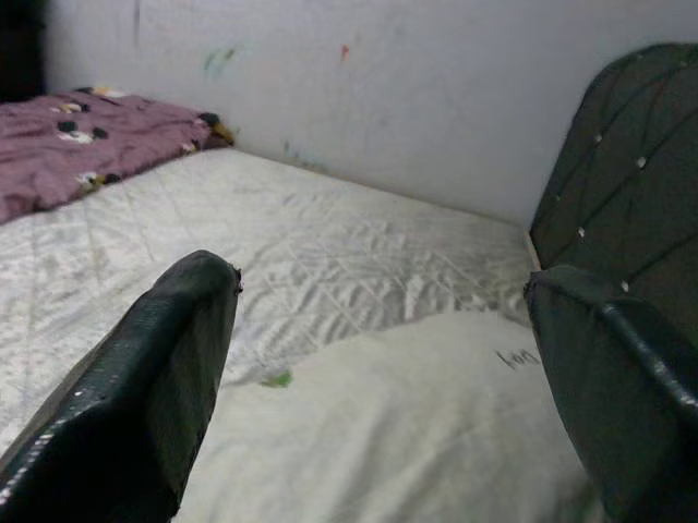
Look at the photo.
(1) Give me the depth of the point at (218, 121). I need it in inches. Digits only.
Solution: 56.9
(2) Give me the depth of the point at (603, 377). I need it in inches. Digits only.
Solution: 2.9
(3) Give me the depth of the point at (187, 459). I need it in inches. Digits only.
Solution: 2.9
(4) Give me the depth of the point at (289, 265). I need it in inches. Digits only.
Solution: 35.6
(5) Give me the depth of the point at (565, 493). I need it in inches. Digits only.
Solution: 15.1
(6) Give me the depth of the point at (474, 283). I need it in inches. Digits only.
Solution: 38.8
